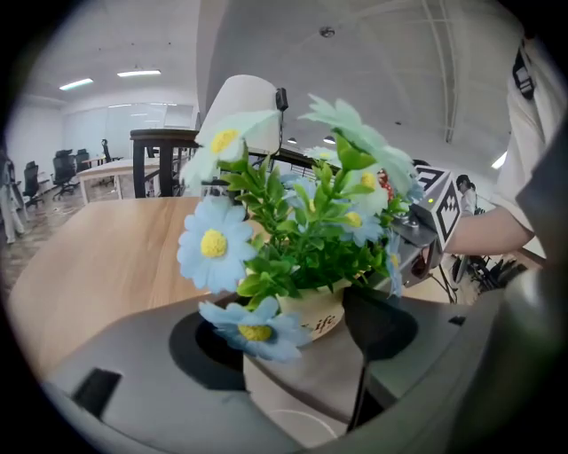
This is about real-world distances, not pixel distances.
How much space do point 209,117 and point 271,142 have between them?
0.15 meters

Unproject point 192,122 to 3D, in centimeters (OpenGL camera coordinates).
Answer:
(-286.0, 290.7, -277.4)

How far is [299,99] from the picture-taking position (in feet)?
10.73

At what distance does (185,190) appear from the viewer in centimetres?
181.4

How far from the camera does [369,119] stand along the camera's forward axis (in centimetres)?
327.4

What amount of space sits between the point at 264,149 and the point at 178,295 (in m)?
0.29

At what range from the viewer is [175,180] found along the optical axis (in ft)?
1.66

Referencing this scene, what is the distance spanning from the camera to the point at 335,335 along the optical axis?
0.430 ft

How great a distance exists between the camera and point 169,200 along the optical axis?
36.3 centimetres

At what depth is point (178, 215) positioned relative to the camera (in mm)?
304

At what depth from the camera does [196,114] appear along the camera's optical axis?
105.78 inches

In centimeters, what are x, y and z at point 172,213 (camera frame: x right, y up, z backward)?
(-33.5, 2.8, -30.4)

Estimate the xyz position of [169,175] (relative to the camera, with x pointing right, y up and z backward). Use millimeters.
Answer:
(-562, 224, -473)

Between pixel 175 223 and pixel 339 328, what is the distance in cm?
39.5

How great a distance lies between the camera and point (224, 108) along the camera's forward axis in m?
0.20
